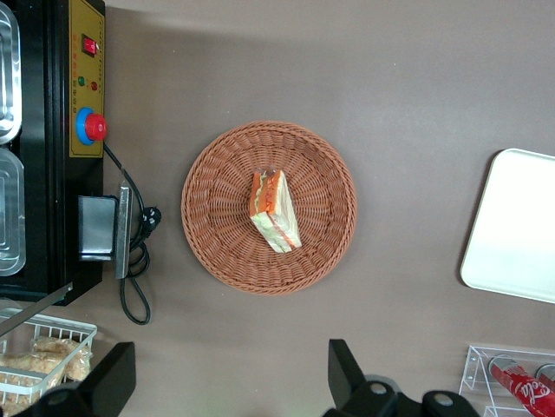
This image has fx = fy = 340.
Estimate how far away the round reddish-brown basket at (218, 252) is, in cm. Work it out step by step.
Actual size ≈ 29.3 cm
Edges: (180, 208), (355, 208)
Size in pixels = 355 - 180 = 175 px
Depth = focal length × actual size / size in pixels = 340 × 29.3 / 175 = 56.9 cm
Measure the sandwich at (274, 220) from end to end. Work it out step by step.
Actual size ≈ 14.2 cm
Edges: (262, 172), (282, 252)
Size in pixels = √((282 - 262)² + (252 - 172)²) = 82 px
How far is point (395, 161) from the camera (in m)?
0.60
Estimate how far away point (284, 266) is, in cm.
60.7
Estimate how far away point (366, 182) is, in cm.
61.0
